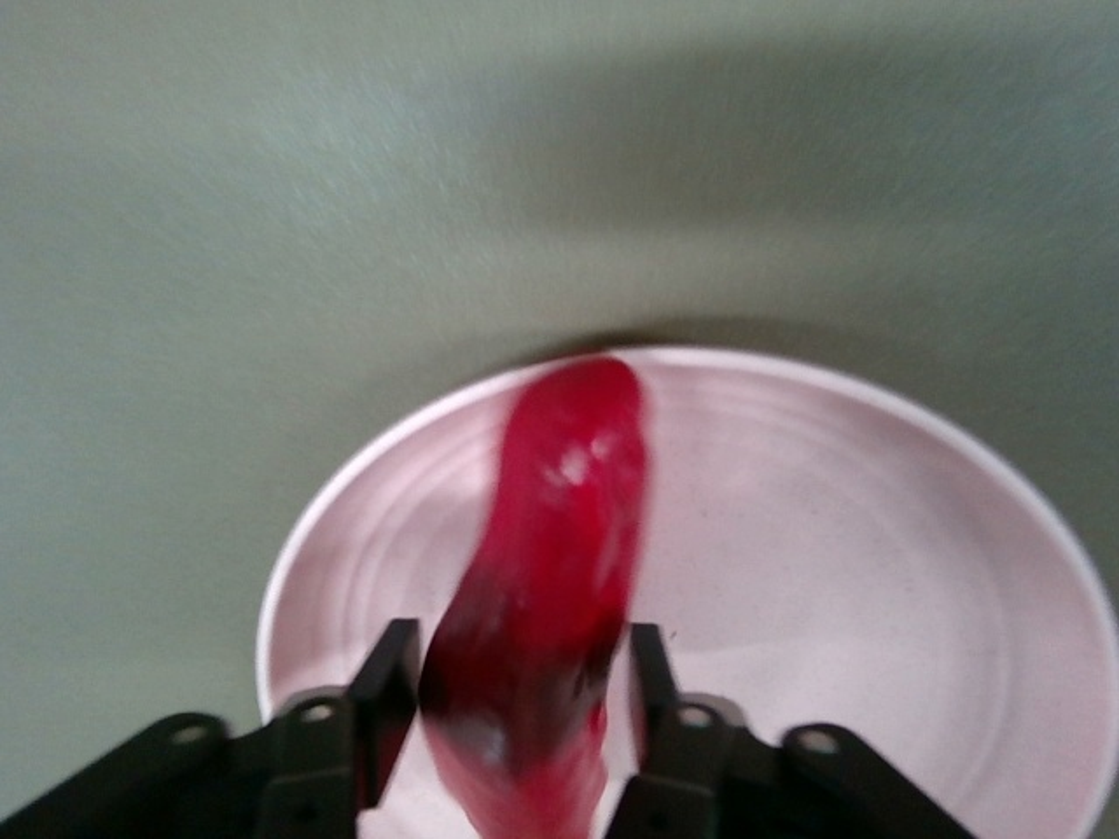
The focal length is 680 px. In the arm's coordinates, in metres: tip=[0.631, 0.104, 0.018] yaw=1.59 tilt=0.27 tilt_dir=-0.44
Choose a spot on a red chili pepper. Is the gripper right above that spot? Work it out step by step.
Red chili pepper: at (530, 628)
Where the gripper would land: (522, 683)
Offset right in the picture: about 0.007 m
Offset up in the picture: about 0.033 m
Picture right, in the arm's axes = (cos(yaw), sin(yaw)) = (cos(1.59), sin(1.59)) = (-0.019, 1.000)
Picture up, in the arm's axes = (-sin(yaw), cos(yaw)) = (-1.000, -0.019)
Move = offset right * picture right + offset up * picture up = 0.007 * (-0.019, 1.000) + 0.033 * (-1.000, -0.019) = (-0.033, 0.006) m
New position = tip + move = (0.631, 0.104) + (-0.033, 0.006) = (0.598, 0.110) m
Length of the move = sqrt((-0.033)^2 + 0.006^2) = 0.034 m
Lined up (within 0.02 m)? 0.034 >= 0.02, so no
